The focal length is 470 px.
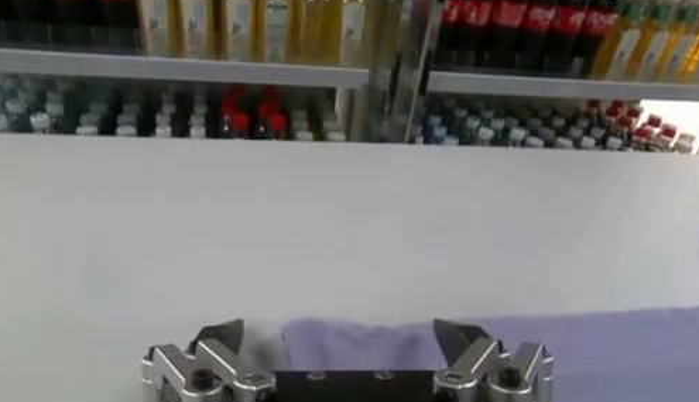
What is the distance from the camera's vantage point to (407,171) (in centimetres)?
40.0

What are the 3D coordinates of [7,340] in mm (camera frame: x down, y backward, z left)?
(63, -196, 155)

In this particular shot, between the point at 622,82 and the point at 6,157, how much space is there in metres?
1.19

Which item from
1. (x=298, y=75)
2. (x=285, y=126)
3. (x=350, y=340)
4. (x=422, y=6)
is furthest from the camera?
(x=285, y=126)

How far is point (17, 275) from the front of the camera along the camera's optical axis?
0.755 ft

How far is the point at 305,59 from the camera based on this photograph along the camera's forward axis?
926 millimetres

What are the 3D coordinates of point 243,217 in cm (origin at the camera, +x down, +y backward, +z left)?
(1.1, -30.5, 7.1)

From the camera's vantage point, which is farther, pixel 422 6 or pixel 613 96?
pixel 613 96

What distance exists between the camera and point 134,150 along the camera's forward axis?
36.2 cm

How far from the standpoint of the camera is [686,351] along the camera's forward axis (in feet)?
0.86

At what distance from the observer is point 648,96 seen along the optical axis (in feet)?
3.71

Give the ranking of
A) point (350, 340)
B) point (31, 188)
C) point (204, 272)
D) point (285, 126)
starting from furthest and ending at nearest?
1. point (285, 126)
2. point (31, 188)
3. point (204, 272)
4. point (350, 340)

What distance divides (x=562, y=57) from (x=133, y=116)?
0.94 metres

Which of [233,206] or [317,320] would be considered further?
[233,206]

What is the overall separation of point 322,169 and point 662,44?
1.06 m

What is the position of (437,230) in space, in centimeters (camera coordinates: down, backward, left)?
(2.1, -32.9, -6.0)

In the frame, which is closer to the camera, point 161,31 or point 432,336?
point 432,336

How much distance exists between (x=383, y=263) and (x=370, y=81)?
28.10 inches

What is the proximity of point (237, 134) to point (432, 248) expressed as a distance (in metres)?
0.71

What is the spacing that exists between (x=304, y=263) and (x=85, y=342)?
0.403 ft

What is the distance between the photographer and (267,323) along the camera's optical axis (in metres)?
0.23

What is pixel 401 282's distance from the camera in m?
0.28

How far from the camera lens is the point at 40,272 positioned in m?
0.23
